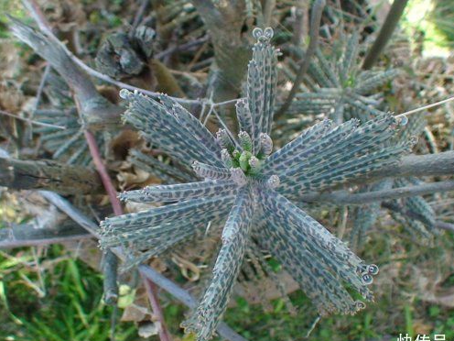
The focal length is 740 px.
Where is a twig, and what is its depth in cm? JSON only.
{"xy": [404, 191], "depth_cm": 43.4}
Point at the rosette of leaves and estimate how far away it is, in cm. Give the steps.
Location: (254, 193)
Endpoints: (122, 193), (394, 163)
Span in pixels = sqrt((394 - 122)^2 + (193 - 163)^2) = 274 px
True span: about 14.7 cm
Depth = focal length * true span / span in pixels = 740 * 14.7 / 274 = 39.7 cm
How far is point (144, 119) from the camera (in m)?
0.395
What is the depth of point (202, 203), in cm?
39.1
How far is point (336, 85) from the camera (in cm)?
55.0
